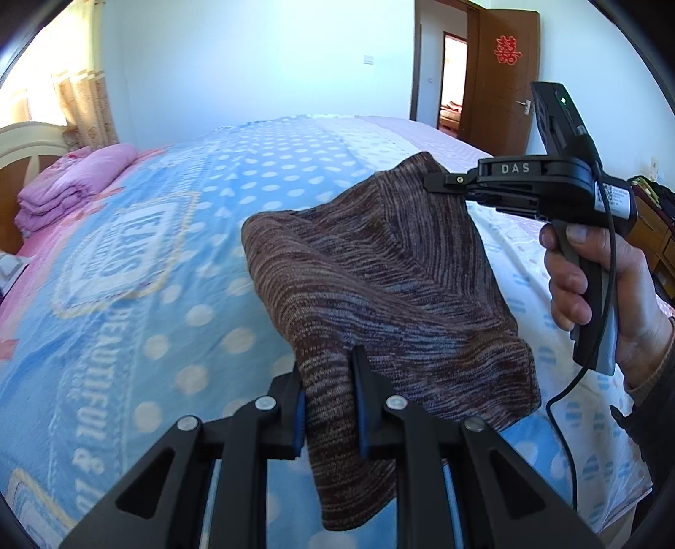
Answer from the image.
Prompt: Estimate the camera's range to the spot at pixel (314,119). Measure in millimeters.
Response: 1037

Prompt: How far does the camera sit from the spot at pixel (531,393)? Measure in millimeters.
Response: 124

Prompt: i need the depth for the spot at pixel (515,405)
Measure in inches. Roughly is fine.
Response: 5

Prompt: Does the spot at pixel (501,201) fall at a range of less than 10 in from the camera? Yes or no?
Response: yes

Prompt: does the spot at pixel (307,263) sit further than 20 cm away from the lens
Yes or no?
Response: no

